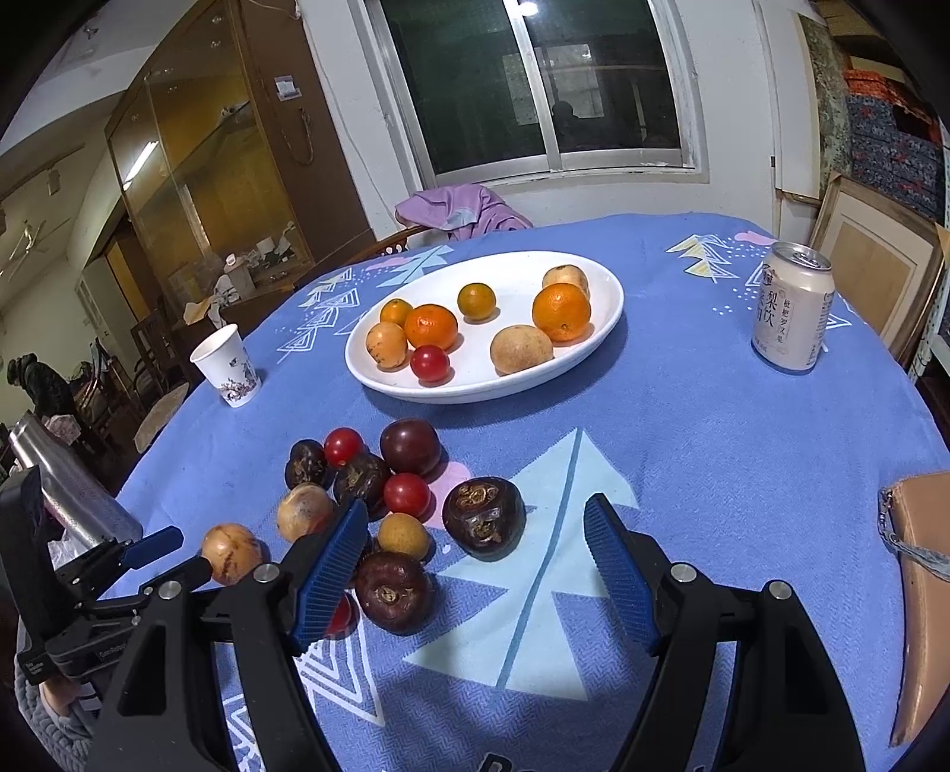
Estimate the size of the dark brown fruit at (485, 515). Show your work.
True span ≈ 4.2 cm
Endpoints: (458, 543), (515, 486)
Span in the image = sqrt((515 - 458)^2 + (543 - 486)^2) = 81 px
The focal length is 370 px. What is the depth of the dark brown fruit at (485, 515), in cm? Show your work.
Depth = focal length * true span / span in the image = 370 * 4.2 / 81 = 19.2 cm
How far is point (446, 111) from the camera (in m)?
1.145
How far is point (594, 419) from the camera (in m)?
0.235
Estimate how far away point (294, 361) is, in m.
0.423
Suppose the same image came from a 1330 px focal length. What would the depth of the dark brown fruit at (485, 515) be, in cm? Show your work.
Depth = focal length * true span / span in the image = 1330 * 4.2 / 81 = 69.0 cm
